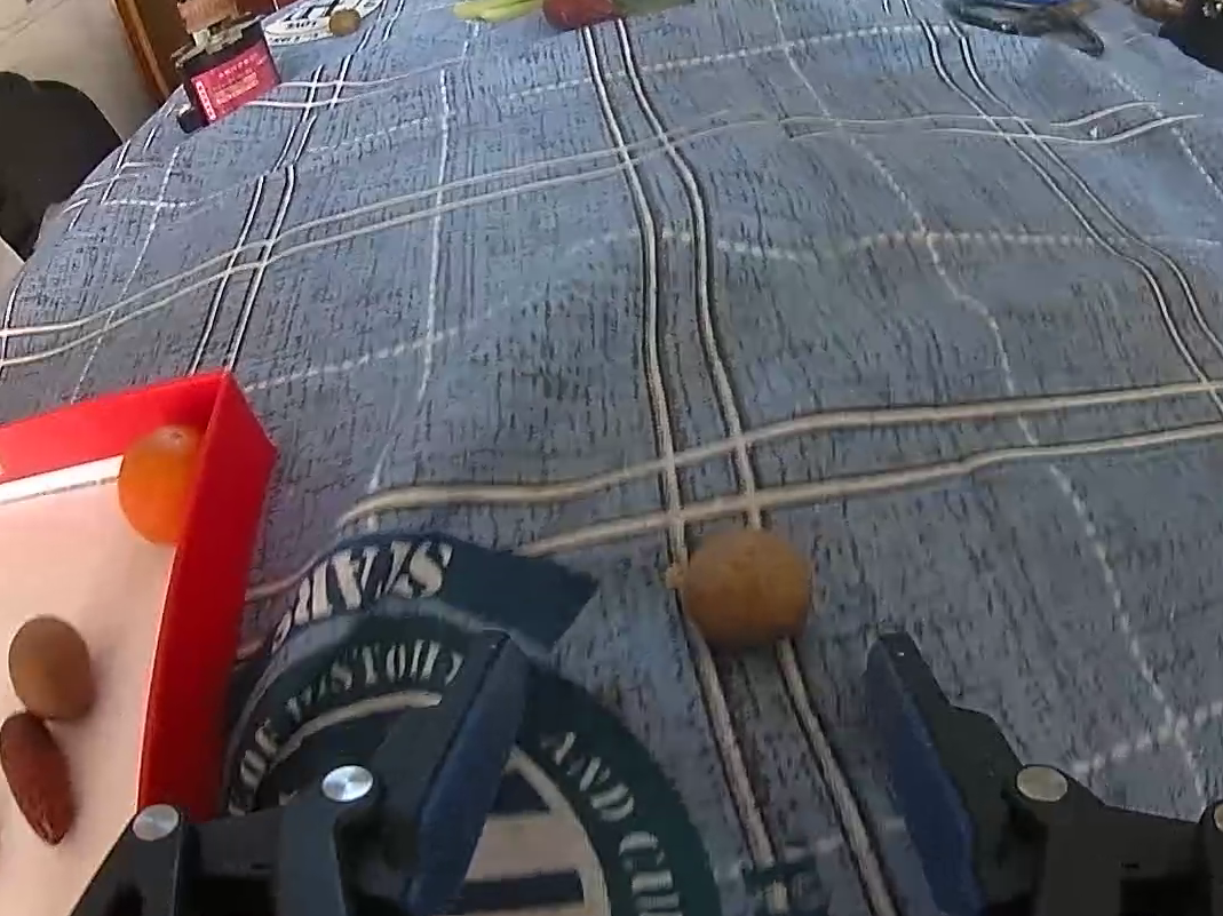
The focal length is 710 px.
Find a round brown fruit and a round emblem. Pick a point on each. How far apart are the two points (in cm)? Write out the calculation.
Round brown fruit: pixel (746, 588), depth: about 11.9 cm
Round emblem: pixel (521, 891), depth: about 10.0 cm
Difference across the image: about 6.3 cm
Depth difference = 11.9 - 10.0 = 1.9 cm
Straight-line distance = sqrt(difference across the image^2 + depth difference^2) = sqrt(6.3^2 + 1.9^2) = 6.6 cm
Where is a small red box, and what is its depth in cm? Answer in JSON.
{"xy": [229, 79], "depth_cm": 28.9}
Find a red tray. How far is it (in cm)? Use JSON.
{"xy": [229, 479], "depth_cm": 13.4}
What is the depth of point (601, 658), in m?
0.126
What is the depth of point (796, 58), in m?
0.274
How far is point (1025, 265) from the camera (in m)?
0.189
